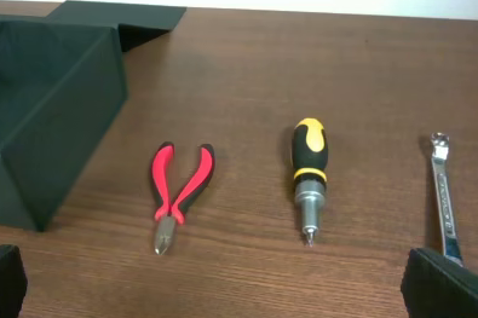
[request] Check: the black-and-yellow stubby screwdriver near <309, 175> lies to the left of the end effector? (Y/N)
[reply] N
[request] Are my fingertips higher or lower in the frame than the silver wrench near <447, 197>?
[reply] lower
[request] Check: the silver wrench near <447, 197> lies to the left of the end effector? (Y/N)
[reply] N
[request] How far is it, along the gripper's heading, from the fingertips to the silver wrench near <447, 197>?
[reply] 18.3 centimeters
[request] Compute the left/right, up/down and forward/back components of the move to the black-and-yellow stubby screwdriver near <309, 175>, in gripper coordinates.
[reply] right: 7.2 centimeters; down: 8.9 centimeters; forward: 18.3 centimeters
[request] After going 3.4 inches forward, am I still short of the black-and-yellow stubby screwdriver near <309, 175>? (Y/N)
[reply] Y
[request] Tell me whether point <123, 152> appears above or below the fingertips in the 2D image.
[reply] above
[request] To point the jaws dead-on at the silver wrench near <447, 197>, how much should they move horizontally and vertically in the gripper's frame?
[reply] right: 18.2 centimeters; down: 10.8 centimeters
